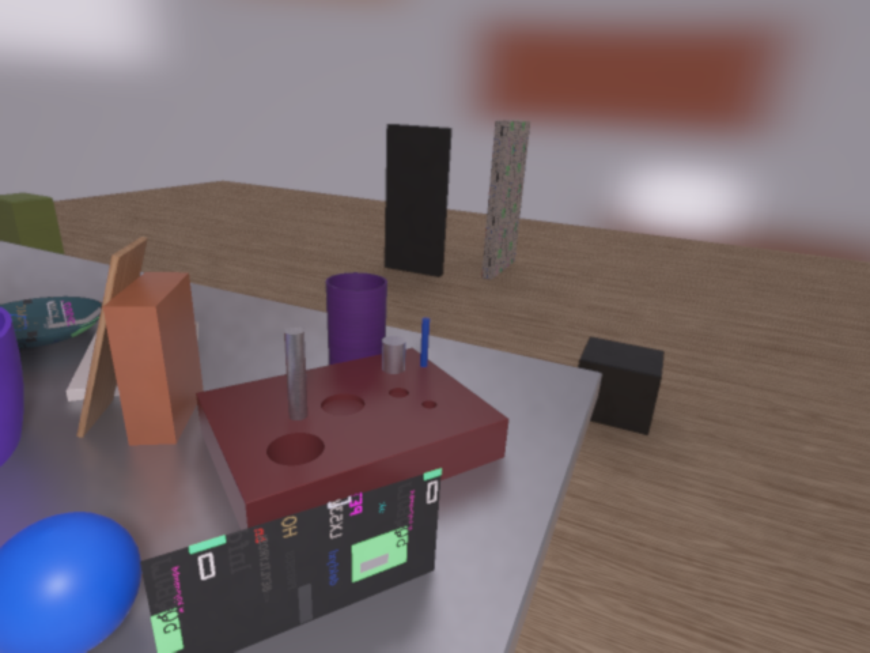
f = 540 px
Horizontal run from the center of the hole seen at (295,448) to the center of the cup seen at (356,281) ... 20 cm
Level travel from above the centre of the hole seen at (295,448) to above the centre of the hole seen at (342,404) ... 7 cm
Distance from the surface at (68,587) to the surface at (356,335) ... 32 cm
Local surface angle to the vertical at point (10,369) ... 3 degrees
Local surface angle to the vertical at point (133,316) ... 0 degrees
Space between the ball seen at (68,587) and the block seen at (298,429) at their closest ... 6 cm
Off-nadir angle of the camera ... 68 degrees
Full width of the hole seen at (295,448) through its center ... 4 cm
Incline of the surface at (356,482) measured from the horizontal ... 90 degrees
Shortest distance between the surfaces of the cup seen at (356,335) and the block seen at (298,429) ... 2 cm
